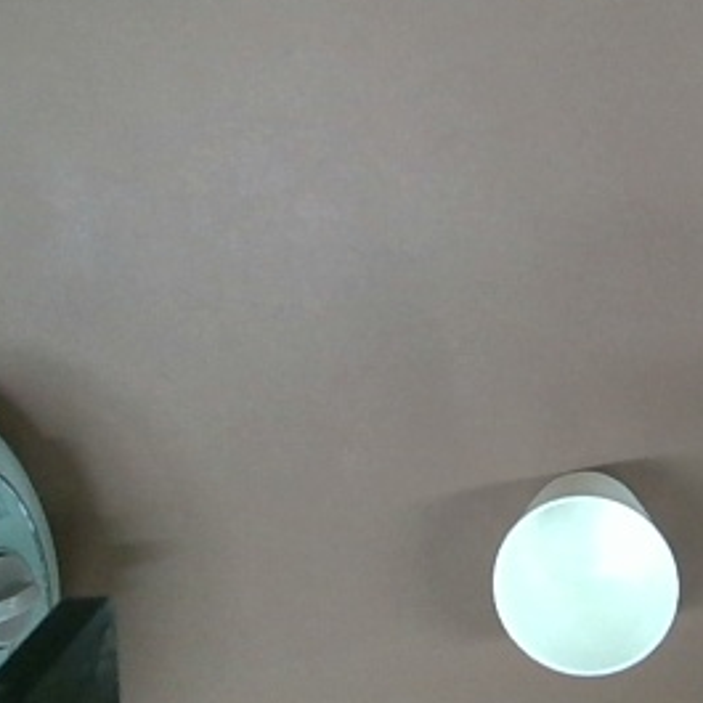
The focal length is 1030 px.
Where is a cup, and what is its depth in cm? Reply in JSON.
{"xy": [584, 569], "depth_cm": 42.7}
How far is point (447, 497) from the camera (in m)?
0.516
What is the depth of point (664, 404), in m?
0.503
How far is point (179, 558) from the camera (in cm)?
53.2
